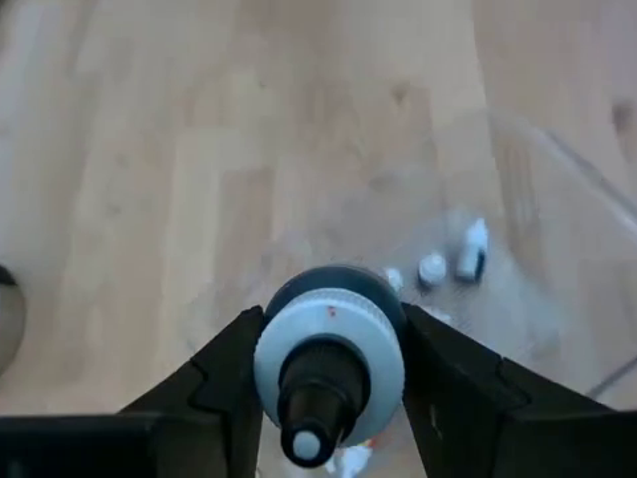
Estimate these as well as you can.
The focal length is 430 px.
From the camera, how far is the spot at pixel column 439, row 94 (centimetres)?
Approximately 39.4 centimetres.
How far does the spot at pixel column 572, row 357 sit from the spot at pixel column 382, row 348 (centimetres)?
roughly 29.4 centimetres
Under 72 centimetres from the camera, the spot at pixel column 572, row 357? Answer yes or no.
Yes
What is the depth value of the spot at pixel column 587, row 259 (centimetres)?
It's 33.5 centimetres away.
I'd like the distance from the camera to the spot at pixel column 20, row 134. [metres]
That's 0.424 metres.
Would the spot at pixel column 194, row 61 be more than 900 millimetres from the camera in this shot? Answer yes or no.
No
